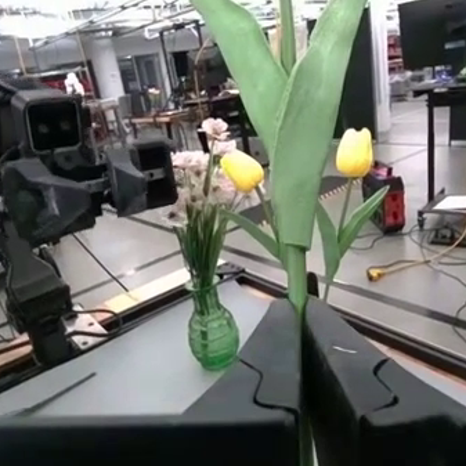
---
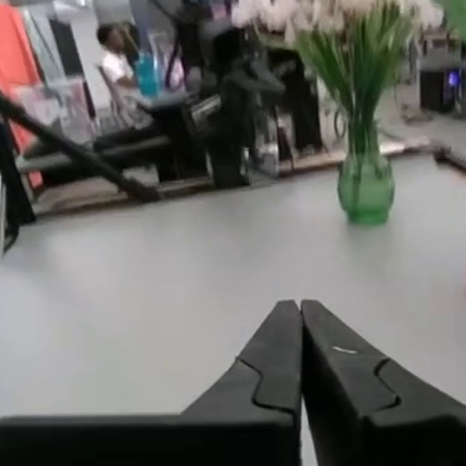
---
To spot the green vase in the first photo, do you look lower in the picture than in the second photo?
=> Yes.
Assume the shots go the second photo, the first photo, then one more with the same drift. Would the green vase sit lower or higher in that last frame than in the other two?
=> Lower.
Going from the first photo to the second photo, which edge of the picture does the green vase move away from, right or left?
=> Left.
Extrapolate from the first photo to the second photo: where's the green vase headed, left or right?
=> Right.
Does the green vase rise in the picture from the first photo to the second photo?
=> Yes.
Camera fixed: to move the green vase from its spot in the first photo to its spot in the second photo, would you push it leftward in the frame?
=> No.
